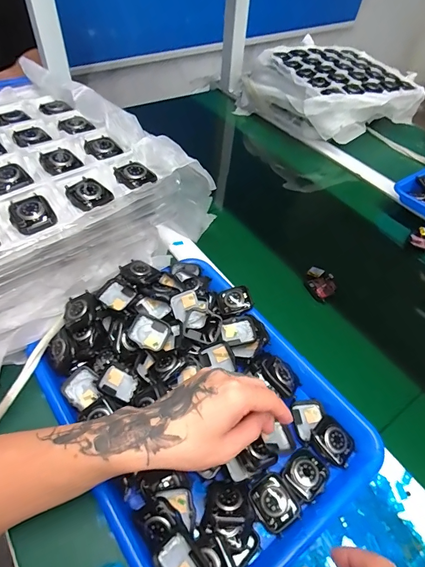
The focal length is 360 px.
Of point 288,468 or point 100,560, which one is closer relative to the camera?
point 100,560

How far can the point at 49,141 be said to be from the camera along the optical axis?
0.422 meters

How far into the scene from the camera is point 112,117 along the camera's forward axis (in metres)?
0.456

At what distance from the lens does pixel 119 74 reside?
4.544 ft

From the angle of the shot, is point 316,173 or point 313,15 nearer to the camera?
point 316,173

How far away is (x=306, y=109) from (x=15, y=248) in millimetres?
616

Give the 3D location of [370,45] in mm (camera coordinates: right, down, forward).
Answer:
(840, -1264, 1920)

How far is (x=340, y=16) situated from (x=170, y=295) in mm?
1877

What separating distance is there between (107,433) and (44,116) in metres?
0.407

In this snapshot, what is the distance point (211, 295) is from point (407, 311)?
79.2 centimetres

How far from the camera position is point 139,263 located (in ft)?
1.504

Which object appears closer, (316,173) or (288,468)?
(288,468)

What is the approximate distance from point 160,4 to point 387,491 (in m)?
1.344

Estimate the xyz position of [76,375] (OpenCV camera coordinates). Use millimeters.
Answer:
(-146, 99, 384)

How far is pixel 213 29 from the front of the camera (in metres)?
1.322

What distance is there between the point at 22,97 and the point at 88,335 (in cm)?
35.9

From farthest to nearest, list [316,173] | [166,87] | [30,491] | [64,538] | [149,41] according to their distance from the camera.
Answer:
[166,87]
[149,41]
[316,173]
[64,538]
[30,491]

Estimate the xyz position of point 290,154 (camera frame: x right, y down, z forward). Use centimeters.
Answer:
(18.5, -30.8, 86.1)

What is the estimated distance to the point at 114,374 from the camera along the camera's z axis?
1.266 feet

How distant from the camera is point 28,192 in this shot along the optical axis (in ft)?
1.209

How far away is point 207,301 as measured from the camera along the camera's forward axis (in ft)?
1.457

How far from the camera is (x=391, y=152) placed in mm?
797

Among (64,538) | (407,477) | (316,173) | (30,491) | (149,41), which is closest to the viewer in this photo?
(30,491)
